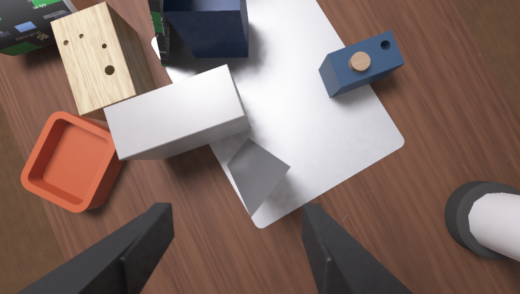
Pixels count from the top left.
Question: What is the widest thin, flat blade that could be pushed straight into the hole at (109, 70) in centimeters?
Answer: 1.1 cm

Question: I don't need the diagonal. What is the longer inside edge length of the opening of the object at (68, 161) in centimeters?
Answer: 8.8 cm

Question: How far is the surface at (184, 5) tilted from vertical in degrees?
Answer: 90°

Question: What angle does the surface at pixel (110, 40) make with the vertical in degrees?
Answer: 90°

